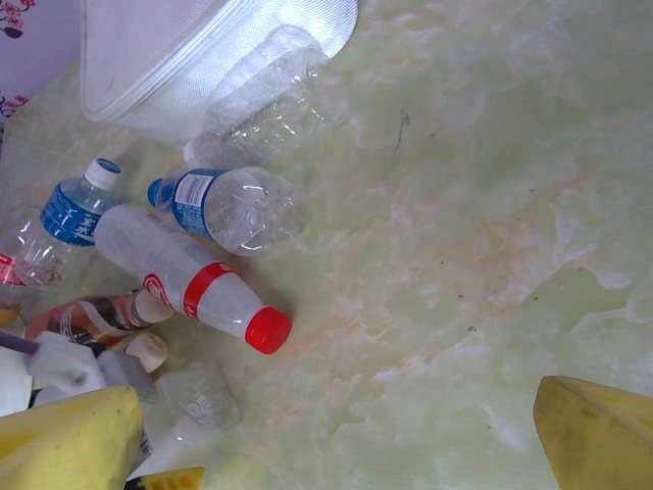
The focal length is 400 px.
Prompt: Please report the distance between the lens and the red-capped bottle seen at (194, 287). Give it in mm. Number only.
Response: 291

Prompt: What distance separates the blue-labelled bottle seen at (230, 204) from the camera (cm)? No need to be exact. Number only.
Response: 27

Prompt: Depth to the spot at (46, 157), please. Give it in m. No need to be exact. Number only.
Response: 0.59

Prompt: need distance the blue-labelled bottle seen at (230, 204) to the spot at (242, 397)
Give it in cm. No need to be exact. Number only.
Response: 15

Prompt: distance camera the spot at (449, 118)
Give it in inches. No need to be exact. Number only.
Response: 10

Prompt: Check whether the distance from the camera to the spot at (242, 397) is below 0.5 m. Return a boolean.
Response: true

